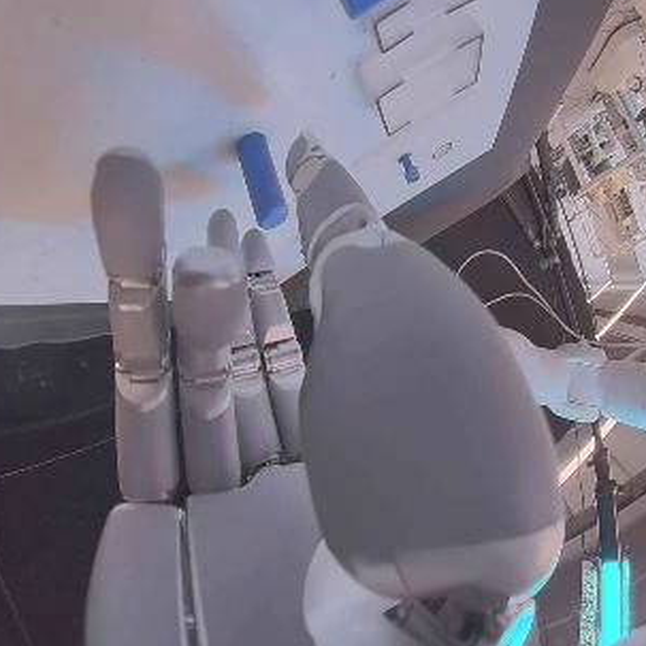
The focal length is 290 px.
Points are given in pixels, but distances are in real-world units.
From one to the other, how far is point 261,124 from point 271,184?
1.32 inches

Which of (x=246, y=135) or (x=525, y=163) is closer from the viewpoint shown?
(x=246, y=135)

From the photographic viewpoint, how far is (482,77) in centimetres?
16.4

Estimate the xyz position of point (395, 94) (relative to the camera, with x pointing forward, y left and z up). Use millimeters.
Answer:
(129, -38, 97)

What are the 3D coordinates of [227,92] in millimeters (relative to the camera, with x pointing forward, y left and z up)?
(107, 44, 81)

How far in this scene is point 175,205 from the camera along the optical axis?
156mm

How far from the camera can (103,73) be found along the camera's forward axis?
69mm

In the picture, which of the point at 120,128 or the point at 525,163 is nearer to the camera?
the point at 120,128

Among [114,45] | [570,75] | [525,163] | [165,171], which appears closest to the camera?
[114,45]

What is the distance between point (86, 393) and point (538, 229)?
1218mm

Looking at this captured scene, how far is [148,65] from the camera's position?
77 millimetres

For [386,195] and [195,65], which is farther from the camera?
[386,195]

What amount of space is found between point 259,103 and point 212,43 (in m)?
0.04

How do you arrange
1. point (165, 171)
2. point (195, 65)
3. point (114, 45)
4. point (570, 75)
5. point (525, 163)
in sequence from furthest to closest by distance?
point (525, 163), point (570, 75), point (165, 171), point (195, 65), point (114, 45)

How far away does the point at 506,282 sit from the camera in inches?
26.25

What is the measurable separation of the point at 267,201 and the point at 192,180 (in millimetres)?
55

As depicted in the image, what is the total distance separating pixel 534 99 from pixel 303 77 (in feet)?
0.95

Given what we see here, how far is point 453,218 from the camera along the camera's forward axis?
24.41 inches

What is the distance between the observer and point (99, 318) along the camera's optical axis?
253 millimetres

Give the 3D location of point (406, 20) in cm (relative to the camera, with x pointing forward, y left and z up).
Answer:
(9.6, -3.7, 10.8)

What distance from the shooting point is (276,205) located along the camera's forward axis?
0.13 m

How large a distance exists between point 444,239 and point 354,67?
26.05 inches

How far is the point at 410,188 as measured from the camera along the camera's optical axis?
314 millimetres
